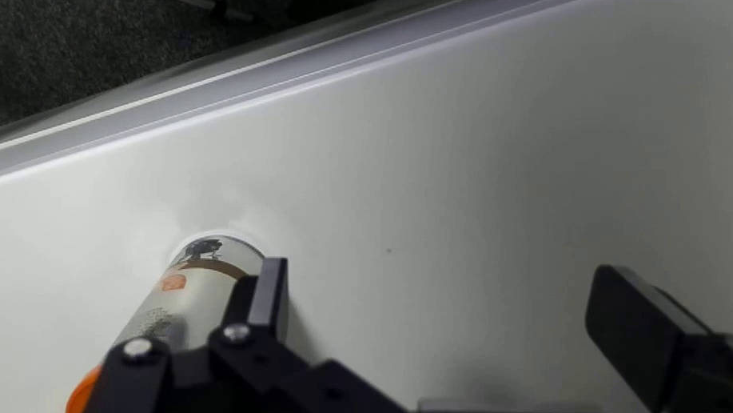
Operator: The canister seen at x=182, y=300 is how far from the camera?
Robot: 26.6 cm
Operator: Camera distance of the point at x=591, y=107?
Robot: 30.2 cm
Operator: what depth is the point at x=396, y=371 at
Robot: 37.1 cm
